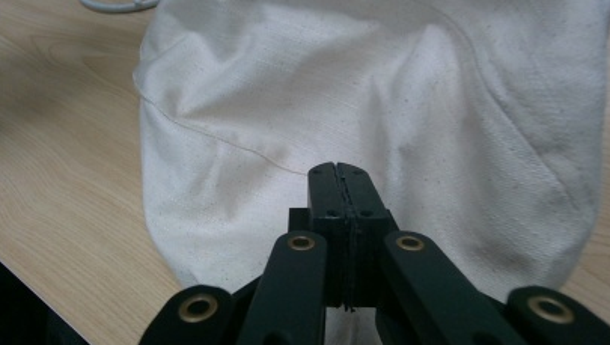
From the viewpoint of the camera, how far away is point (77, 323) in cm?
14.8

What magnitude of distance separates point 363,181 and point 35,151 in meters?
0.22

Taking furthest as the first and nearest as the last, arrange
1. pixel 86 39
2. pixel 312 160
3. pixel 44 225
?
pixel 86 39 → pixel 44 225 → pixel 312 160

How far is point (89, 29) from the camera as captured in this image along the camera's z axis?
268mm

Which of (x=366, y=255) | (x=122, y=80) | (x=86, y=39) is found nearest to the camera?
(x=366, y=255)

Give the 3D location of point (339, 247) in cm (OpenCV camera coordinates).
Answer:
(0.9, 1.9, 8.1)

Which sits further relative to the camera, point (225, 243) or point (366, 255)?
point (225, 243)

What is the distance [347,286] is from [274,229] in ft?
0.19

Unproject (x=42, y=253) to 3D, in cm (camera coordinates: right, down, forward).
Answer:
(-13.5, 4.2, 16.8)

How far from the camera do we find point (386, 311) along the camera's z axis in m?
0.07

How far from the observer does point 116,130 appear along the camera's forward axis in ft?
0.68

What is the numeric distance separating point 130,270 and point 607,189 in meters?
0.23

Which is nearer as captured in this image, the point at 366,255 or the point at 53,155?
the point at 366,255

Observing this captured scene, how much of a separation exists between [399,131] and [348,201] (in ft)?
0.21

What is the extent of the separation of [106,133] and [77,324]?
0.11 metres

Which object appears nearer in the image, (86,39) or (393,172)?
(393,172)

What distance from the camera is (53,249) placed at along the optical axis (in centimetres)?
16.8

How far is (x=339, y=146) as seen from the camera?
0.506 ft

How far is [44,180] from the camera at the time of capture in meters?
0.19

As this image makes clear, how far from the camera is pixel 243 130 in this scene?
16.9 centimetres

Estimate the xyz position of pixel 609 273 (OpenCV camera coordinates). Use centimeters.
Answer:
(12.3, 4.1, 13.1)

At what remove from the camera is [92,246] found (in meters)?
0.17

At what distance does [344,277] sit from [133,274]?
0.12m
